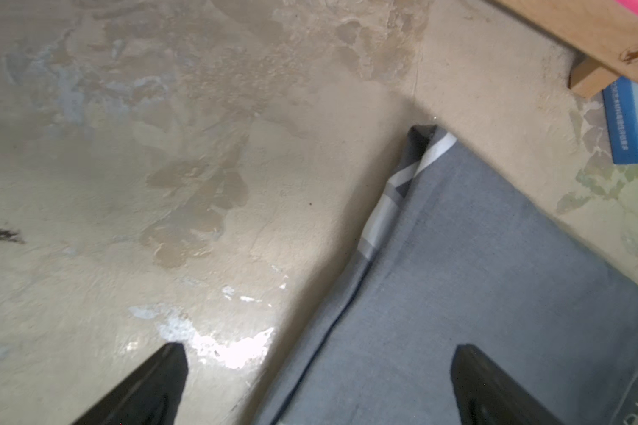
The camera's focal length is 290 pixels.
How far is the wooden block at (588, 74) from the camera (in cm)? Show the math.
Physical size ~ 2.3 cm
Edge pixels: (579, 63), (601, 90)
Size in pixels = sqrt((601 - 579)**2 + (90 - 63)**2) = 35 px
Depth = focal length * physical size / size in pixels = 290 * 2.3 / 35 = 19.1 cm
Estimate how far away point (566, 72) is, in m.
0.20
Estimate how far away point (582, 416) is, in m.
0.22
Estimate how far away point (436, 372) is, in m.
0.18
